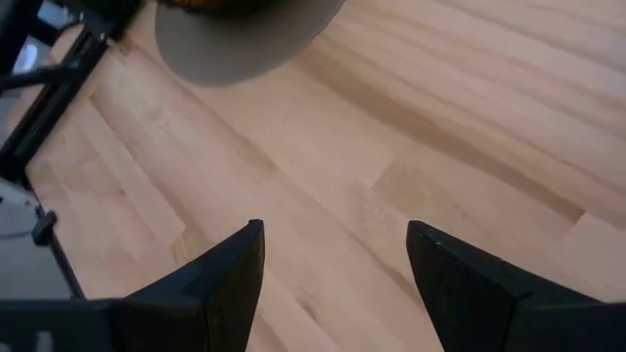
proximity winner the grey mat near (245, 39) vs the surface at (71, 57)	grey mat near (245, 39)
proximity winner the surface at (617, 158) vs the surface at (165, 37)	surface at (617, 158)
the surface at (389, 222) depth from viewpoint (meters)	0.316
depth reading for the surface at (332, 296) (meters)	0.321
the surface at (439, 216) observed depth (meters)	0.299
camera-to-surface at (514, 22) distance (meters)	0.313
